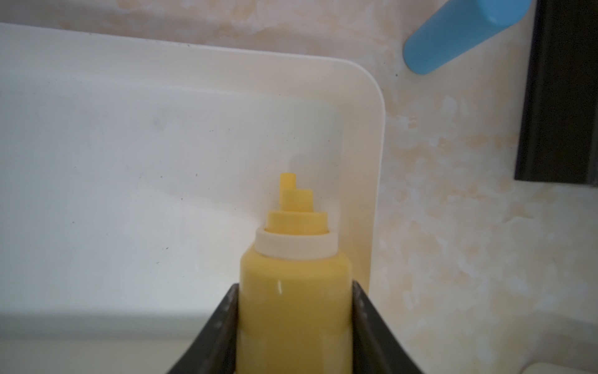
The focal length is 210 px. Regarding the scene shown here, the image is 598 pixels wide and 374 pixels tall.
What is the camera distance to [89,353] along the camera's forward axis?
144 millimetres

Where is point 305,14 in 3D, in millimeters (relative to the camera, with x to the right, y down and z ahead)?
(9, -111, 151)

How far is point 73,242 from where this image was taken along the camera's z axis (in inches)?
5.51

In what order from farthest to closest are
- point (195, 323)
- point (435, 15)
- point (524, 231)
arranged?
point (524, 231)
point (195, 323)
point (435, 15)

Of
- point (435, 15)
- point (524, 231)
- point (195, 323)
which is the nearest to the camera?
point (435, 15)

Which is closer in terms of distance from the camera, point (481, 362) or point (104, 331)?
point (104, 331)

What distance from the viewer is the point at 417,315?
0.164 m

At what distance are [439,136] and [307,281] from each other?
15.3 cm

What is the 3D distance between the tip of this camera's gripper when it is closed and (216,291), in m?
0.080

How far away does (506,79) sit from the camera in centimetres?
16.4

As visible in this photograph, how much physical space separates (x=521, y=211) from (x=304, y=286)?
20.5cm

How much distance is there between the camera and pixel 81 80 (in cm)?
13.7

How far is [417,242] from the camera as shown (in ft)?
0.532

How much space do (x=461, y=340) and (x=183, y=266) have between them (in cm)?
22.3

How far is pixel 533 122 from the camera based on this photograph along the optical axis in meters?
0.162

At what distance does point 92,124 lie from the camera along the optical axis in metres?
0.138

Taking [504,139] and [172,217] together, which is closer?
[172,217]

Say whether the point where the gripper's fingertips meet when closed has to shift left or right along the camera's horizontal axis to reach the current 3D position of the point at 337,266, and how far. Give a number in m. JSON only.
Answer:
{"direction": "right", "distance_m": 0.017}

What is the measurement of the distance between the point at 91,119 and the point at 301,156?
142mm

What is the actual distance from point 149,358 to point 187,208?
10.3 cm

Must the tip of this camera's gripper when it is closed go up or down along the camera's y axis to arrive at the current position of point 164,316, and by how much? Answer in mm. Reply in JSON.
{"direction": "down", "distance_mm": 38}

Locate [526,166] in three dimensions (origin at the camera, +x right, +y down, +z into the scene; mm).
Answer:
(183, -10, 163)

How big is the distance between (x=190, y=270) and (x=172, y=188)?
5.4 cm

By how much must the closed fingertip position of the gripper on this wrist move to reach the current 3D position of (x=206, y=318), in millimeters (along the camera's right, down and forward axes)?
(-62, 41, 54)

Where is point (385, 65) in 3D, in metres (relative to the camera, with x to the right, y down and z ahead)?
(0.070, -0.080, 0.157)

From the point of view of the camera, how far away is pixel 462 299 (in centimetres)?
16.7

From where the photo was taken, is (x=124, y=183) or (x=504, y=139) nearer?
(x=124, y=183)
